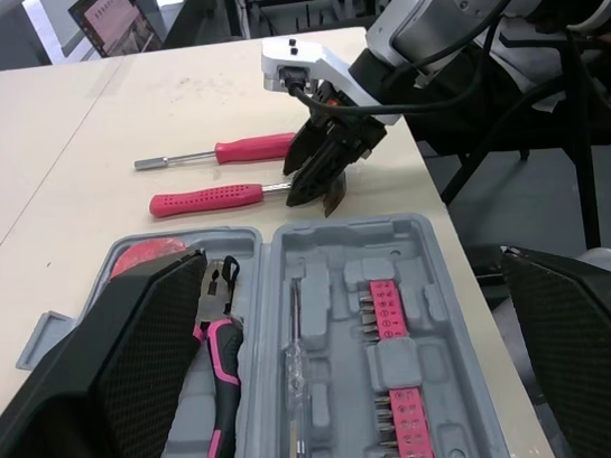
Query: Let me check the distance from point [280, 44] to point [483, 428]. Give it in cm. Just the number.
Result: 29.2
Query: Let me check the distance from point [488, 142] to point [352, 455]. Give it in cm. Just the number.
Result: 85.9
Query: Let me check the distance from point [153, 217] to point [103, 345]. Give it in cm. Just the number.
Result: 36.4
